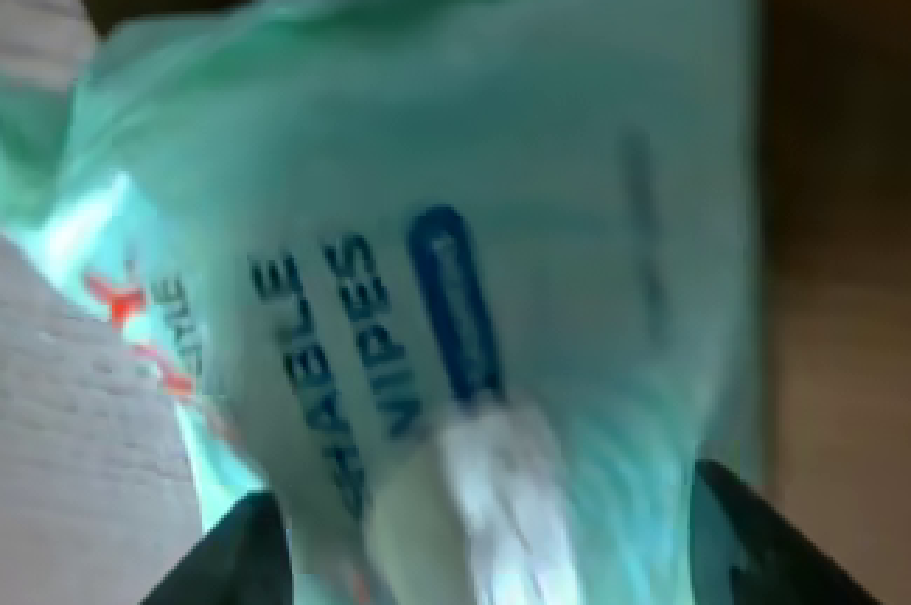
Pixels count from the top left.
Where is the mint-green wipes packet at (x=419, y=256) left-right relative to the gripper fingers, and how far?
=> left by 4 mm
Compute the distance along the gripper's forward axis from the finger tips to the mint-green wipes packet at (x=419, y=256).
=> ~8 mm
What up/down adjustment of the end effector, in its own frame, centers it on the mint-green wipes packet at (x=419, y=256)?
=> up by 31 mm
